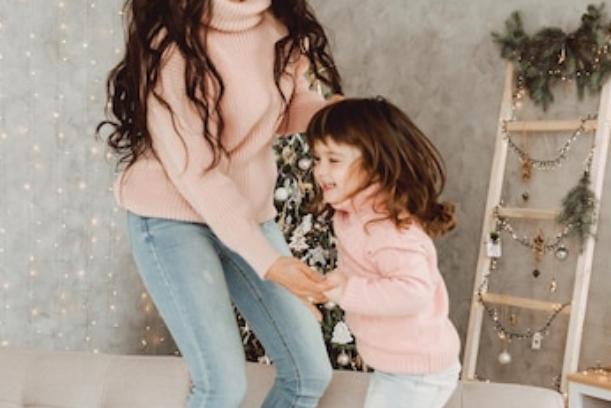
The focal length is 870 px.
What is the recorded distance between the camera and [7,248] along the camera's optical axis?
4.07m

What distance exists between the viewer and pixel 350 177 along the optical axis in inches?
68.0

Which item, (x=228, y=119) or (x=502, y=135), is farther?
(x=502, y=135)

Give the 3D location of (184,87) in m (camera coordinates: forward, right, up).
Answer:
(1.73, -0.24, 0.23)

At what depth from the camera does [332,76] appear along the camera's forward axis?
1.99 m

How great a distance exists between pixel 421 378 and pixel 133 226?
0.68 meters

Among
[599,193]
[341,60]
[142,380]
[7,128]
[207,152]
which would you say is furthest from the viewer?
[341,60]

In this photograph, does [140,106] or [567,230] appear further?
[567,230]

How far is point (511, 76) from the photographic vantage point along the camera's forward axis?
3761 millimetres

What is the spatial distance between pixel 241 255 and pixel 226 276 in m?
0.17

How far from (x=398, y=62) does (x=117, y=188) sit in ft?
9.43

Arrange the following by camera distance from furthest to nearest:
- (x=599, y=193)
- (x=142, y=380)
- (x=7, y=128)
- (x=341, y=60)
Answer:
(x=341, y=60) → (x=7, y=128) → (x=599, y=193) → (x=142, y=380)

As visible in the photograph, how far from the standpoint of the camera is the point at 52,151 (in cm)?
417

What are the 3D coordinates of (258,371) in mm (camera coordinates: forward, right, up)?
(2133, -114, -412)

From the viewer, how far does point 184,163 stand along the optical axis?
5.68 feet

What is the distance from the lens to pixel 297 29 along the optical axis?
1913 mm

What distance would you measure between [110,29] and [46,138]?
2.04 feet

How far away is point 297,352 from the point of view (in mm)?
1886

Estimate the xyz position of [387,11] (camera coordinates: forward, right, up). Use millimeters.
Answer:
(4590, 436, 1019)

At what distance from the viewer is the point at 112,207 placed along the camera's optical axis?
4.34 meters

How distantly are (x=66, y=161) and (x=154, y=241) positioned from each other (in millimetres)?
2556

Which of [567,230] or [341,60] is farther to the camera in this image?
[341,60]

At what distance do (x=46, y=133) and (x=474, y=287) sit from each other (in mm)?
2147
